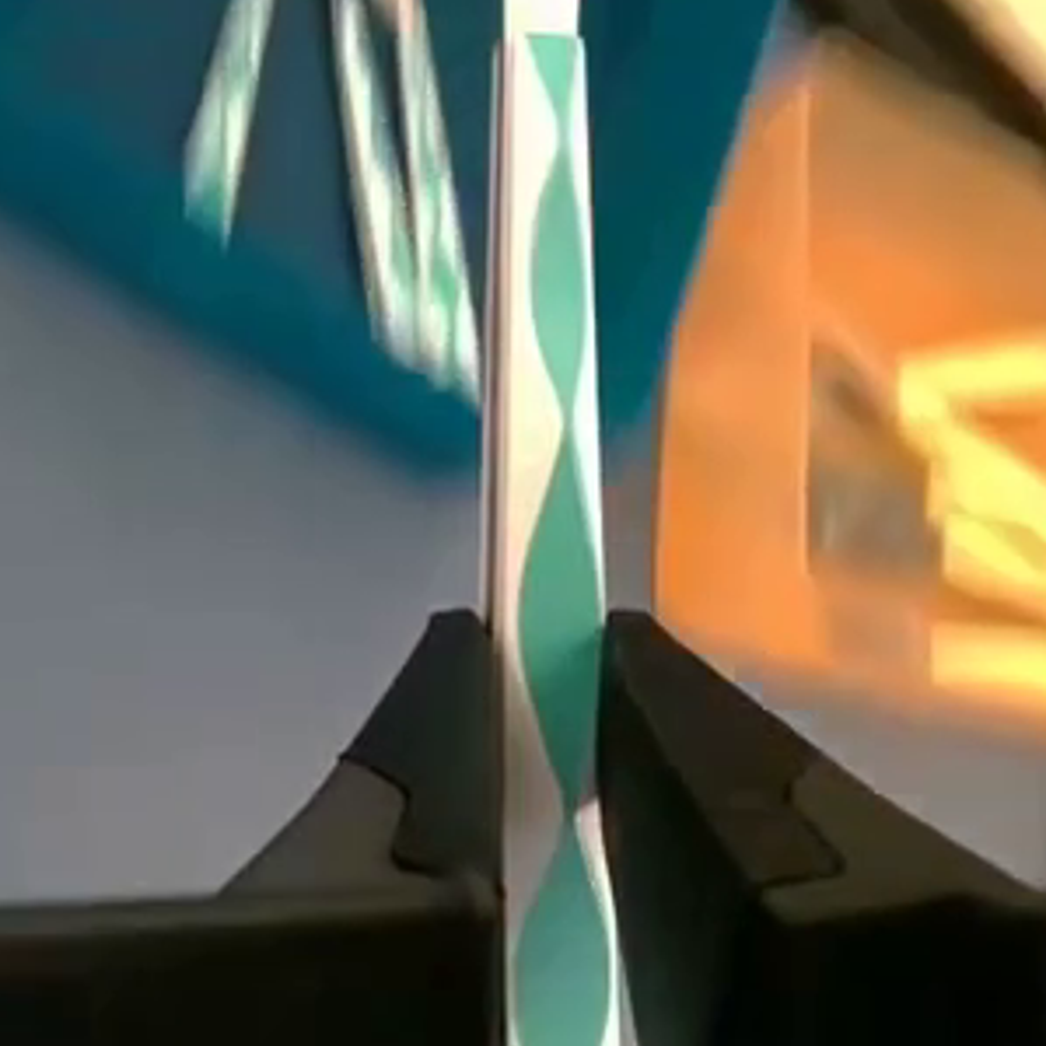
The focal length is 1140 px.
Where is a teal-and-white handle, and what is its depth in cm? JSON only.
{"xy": [547, 523], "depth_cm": 10.0}
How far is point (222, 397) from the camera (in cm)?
29.7
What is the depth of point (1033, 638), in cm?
43.8
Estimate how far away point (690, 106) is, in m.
0.346
